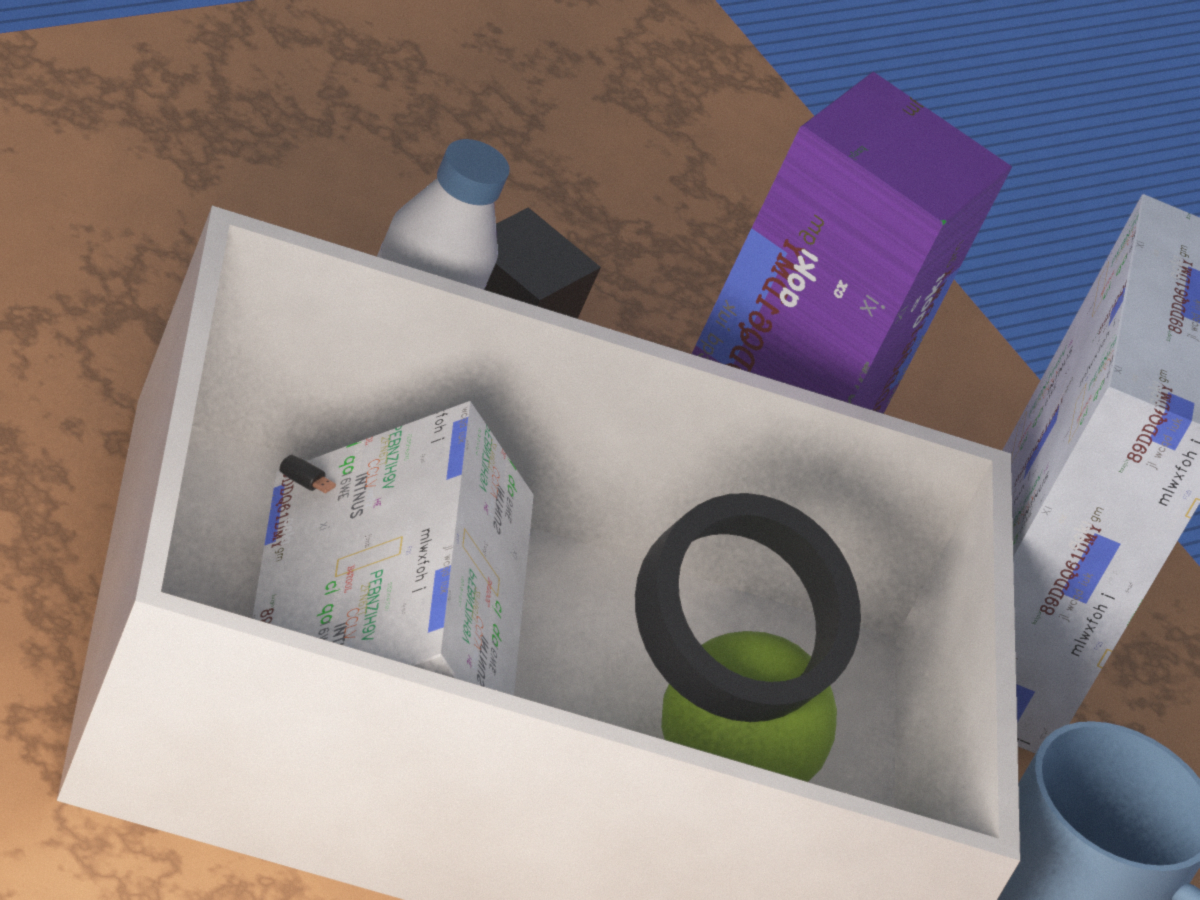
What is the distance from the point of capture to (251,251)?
2.043m

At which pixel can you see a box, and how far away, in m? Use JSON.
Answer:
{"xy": [854, 247], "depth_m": 2.108}

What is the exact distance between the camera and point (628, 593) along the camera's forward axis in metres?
2.128

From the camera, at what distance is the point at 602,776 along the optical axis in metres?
1.890

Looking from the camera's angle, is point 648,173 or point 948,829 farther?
point 648,173

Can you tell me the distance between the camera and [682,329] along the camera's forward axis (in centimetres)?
229.1

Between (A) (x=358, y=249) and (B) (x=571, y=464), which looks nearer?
(B) (x=571, y=464)

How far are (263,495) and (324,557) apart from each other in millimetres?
122

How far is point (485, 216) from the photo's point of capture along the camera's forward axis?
6.817 feet

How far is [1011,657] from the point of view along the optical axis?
6.565 ft

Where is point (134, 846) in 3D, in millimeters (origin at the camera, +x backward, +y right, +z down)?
(-1911, -192, 164)

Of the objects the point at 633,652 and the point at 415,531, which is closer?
the point at 415,531

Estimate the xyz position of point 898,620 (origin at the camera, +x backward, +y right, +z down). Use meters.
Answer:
(-2.163, 0.139, 0.080)

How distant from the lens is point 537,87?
7.865ft

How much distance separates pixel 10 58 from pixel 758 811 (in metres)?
0.612

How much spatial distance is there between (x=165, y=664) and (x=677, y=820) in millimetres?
221

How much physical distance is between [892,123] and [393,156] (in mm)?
305

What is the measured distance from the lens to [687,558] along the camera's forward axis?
214.5 centimetres
